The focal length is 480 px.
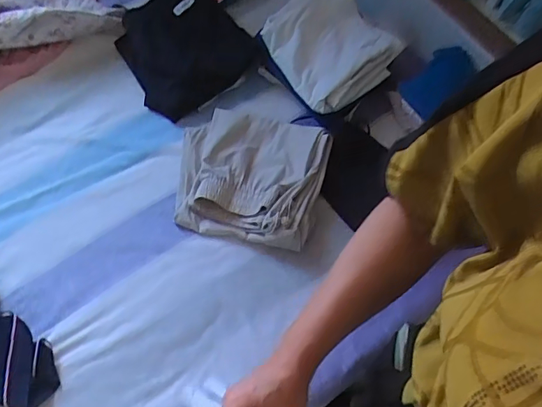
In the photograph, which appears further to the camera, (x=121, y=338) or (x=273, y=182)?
(x=273, y=182)

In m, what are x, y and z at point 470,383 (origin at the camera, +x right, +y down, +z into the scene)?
(0.112, 0.101, 0.270)

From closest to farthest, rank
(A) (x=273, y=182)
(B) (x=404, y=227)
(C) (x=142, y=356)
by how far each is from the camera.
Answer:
(B) (x=404, y=227) < (C) (x=142, y=356) < (A) (x=273, y=182)

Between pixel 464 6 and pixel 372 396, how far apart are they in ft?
2.901

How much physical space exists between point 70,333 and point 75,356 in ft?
0.133

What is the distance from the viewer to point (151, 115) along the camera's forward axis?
1.001m

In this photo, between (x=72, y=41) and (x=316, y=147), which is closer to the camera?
(x=316, y=147)

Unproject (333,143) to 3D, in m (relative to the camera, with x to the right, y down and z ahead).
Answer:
(0.117, -0.114, 0.903)

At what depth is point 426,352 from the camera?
389 mm

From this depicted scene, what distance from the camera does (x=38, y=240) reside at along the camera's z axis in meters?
0.913

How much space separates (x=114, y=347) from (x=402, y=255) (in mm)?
601

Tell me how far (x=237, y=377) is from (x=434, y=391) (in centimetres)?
51.5

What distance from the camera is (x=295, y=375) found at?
436mm

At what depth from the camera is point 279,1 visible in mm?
1048

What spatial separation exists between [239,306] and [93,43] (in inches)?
24.77

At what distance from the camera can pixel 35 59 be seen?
1.013 meters

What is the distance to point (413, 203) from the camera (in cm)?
41.6

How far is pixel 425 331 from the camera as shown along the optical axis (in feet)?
1.331

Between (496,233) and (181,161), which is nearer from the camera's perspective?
(496,233)

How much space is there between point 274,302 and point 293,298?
35 millimetres

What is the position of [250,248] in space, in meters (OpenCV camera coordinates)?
(-0.038, 0.083, 0.883)

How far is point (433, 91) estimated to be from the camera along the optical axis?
3.024 feet

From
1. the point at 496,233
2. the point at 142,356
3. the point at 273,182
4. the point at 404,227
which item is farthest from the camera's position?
the point at 273,182
